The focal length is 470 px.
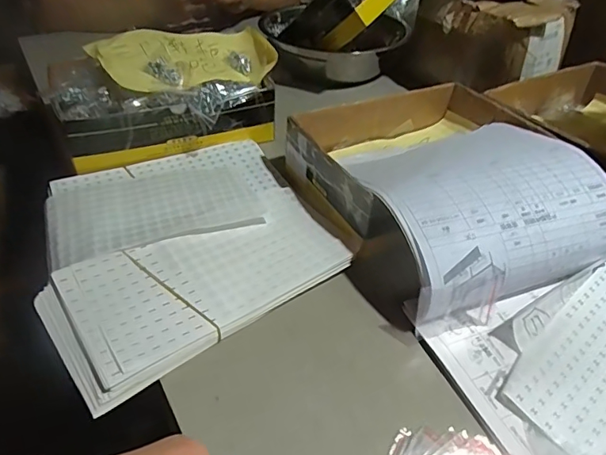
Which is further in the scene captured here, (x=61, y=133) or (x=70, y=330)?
(x=61, y=133)

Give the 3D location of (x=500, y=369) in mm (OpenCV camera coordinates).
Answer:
(152, 110, 368)

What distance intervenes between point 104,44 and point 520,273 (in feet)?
1.771

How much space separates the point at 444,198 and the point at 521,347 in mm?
134

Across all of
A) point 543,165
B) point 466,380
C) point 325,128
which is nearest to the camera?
point 466,380

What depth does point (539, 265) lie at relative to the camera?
1.316 feet

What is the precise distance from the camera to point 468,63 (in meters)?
0.687

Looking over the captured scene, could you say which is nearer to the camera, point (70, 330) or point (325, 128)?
point (70, 330)

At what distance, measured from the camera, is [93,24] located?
0.997 m

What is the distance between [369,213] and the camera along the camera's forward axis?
1.407 ft

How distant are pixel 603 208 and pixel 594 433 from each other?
0.198 meters

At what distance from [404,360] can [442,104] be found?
1.246 feet

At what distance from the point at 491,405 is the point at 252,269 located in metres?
0.216

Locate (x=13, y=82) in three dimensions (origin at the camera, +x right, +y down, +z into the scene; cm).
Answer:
(-80.6, -40.3, 129.7)

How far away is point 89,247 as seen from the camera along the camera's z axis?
16.95 inches

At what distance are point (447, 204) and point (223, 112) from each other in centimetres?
29.0

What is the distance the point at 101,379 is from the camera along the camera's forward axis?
332mm

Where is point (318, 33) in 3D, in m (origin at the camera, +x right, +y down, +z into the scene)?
(0.022, -0.288, 0.705)

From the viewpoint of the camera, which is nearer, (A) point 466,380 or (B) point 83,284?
(A) point 466,380

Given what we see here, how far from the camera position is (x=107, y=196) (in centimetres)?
50.2

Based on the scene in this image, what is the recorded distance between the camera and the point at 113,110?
52.3cm

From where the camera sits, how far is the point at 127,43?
590 millimetres

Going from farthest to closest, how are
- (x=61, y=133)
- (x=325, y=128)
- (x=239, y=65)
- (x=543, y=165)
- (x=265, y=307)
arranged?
(x=61, y=133) → (x=239, y=65) → (x=325, y=128) → (x=543, y=165) → (x=265, y=307)
